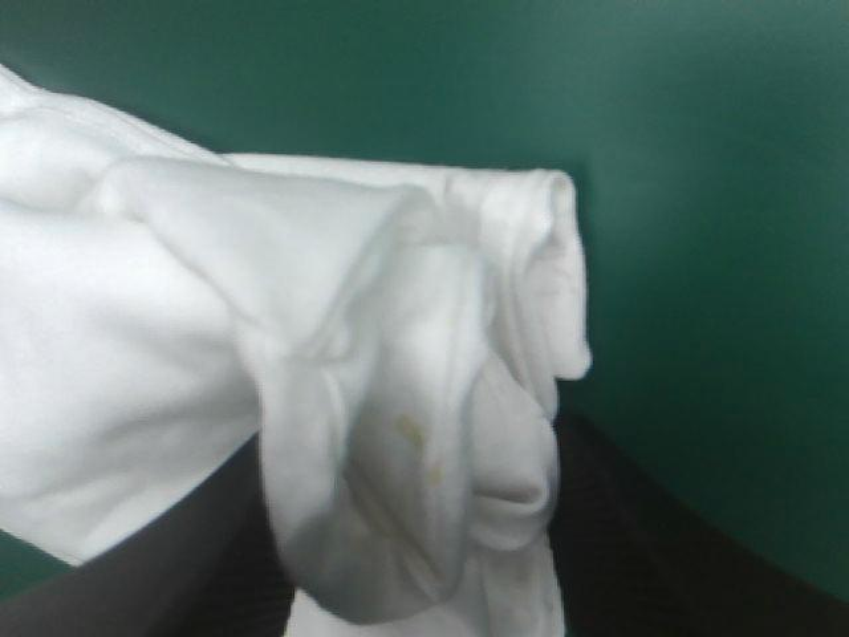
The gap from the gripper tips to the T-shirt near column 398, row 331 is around 0.033 m.
